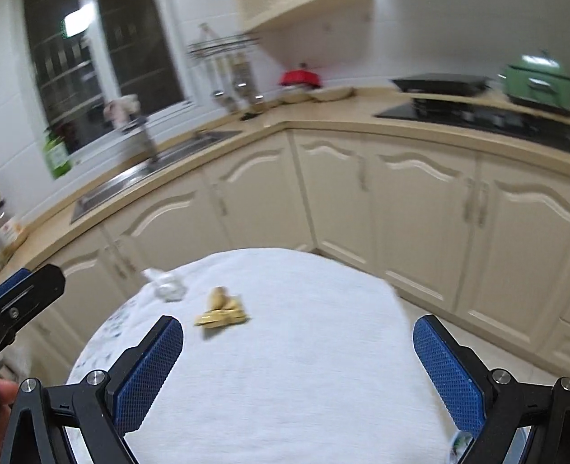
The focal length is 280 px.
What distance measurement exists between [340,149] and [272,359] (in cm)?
77.7

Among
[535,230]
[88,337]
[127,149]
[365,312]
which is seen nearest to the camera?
[365,312]

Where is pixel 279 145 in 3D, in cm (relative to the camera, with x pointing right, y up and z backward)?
(-2.2, 34.2, -107.0)

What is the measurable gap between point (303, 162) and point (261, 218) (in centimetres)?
28.3

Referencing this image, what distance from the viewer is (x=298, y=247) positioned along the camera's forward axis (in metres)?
1.318

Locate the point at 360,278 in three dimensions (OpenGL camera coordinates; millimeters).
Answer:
(101, -62, -363)

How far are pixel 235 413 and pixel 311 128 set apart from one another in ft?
3.027

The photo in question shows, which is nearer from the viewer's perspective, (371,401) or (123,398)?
(123,398)

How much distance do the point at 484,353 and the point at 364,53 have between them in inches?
55.26

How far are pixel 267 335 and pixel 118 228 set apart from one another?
28.03 inches

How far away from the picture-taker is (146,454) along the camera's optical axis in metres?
0.206

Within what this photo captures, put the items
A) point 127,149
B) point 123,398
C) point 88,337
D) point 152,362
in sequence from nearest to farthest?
point 123,398 < point 152,362 < point 88,337 < point 127,149

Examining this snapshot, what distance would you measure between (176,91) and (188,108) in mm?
133

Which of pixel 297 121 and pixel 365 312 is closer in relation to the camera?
pixel 365 312

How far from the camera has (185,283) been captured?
0.450 metres

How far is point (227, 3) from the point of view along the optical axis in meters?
1.150

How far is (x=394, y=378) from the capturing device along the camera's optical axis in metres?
0.232

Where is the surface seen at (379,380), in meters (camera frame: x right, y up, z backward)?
(0.093, -0.146, -0.237)

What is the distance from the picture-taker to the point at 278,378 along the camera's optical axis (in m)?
0.273

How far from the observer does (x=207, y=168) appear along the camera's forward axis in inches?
36.40

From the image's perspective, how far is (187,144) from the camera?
118.8cm

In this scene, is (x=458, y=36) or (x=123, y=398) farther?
(x=458, y=36)

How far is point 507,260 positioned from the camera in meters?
0.586
